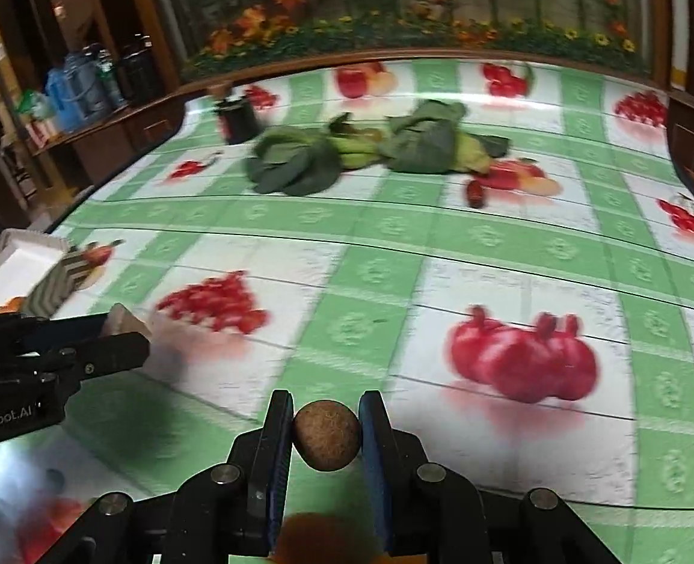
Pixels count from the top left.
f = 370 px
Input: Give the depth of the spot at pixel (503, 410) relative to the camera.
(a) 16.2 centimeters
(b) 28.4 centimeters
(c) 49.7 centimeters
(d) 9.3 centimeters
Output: (a)
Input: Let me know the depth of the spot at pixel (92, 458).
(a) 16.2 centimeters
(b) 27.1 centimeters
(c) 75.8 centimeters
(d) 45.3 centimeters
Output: (a)
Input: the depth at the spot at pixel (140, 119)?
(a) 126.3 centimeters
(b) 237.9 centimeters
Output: (a)
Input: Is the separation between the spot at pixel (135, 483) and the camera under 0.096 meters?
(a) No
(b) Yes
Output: (a)
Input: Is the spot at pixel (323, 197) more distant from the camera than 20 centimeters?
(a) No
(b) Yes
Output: (b)
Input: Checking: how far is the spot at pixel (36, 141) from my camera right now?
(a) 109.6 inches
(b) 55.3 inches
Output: (b)
